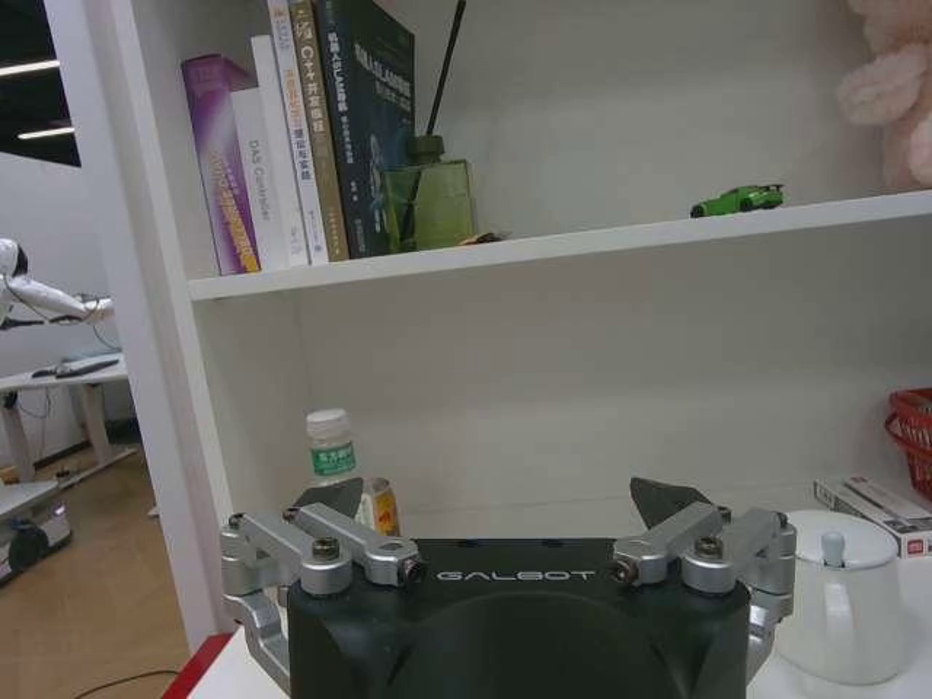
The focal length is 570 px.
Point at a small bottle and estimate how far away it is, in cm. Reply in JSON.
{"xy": [328, 425], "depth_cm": 54.3}
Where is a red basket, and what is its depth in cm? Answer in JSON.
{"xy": [907, 425], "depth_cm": 64.1}
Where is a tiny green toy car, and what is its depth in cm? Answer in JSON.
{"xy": [749, 197], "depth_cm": 49.9}
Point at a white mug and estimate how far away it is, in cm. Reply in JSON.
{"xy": [842, 634], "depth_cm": 40.3}
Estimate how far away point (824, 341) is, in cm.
69.9
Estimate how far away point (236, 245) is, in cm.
56.1
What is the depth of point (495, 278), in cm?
72.3
